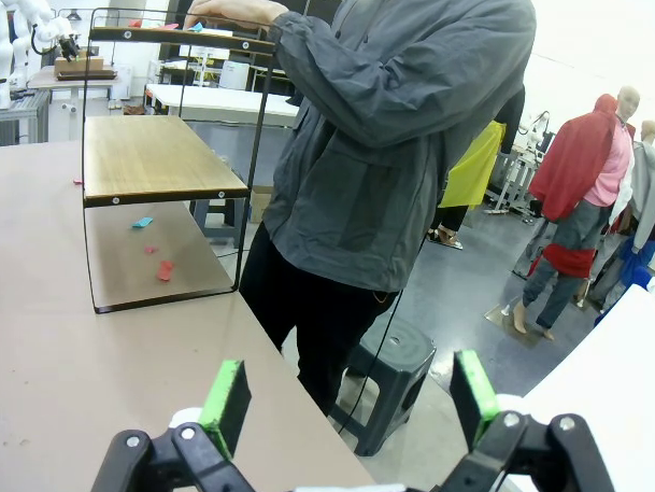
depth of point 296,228 688mm
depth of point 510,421 89mm
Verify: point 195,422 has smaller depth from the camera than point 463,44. yes
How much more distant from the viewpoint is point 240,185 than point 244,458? 150mm
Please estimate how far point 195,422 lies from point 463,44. 507mm
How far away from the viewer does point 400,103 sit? 451mm
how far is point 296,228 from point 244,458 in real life 430mm
